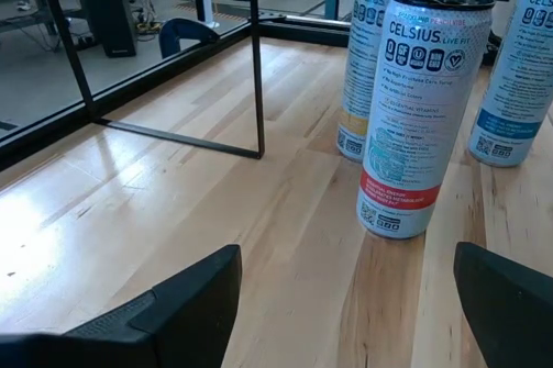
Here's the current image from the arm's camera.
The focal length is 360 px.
1. How much does the wrist need to advance for the fingertips to be even with the can near (435,31)?
a: 93 millimeters
b: 24 millimeters
c: 12 millimeters
d: 47 millimeters
a
2. Does pointing the jaws straight at the can near (435,31) require an upward or a downward shift in the gripper camera image?
a: down
b: up
b
3. Find the left/right offset of the can near (435,31) relative to the tips of the gripper.
a: left by 48 millimeters
b: right by 48 millimeters
b
